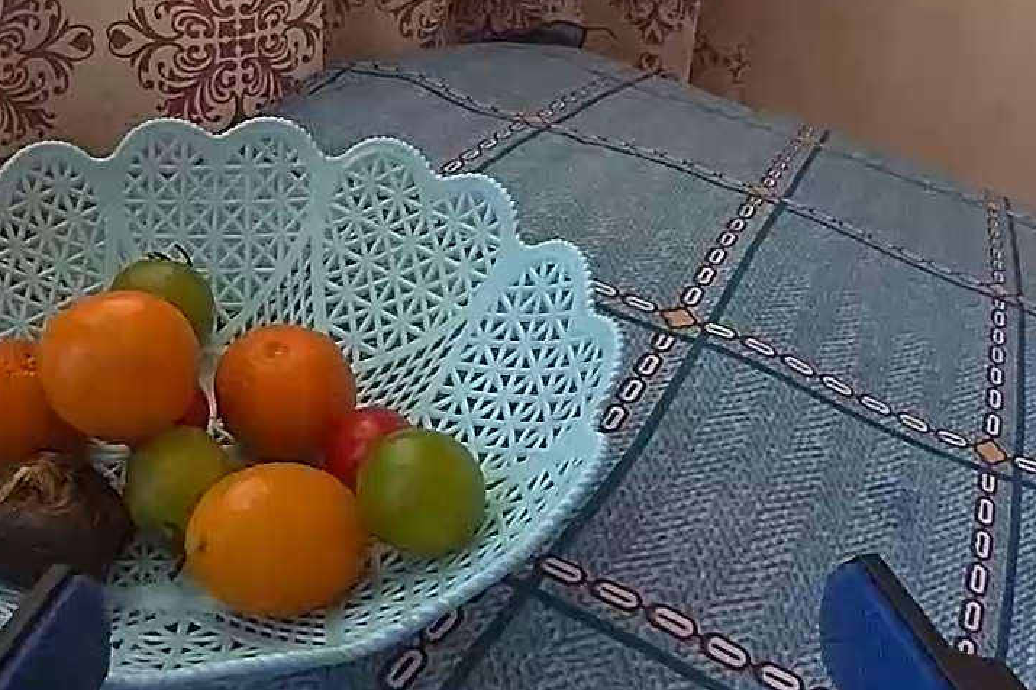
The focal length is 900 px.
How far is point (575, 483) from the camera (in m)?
0.181
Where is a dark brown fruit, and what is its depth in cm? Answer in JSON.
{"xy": [41, 512], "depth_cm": 18.8}
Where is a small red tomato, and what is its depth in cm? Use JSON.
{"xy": [355, 434], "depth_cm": 22.5}
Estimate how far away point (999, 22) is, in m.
0.923
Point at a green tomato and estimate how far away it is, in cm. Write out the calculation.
Position in the image: (419, 486)
Opposite edges: (357, 492), (484, 492)
Size in the image = 484 − 357 = 127 px
True size ≈ 2.9 cm
Depth = focal length × true size ÷ size in the image = 900 × 2.9 ÷ 127 = 20.6 cm
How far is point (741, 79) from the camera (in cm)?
114.6
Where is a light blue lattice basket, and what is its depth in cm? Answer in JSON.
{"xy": [468, 329], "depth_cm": 27.0}
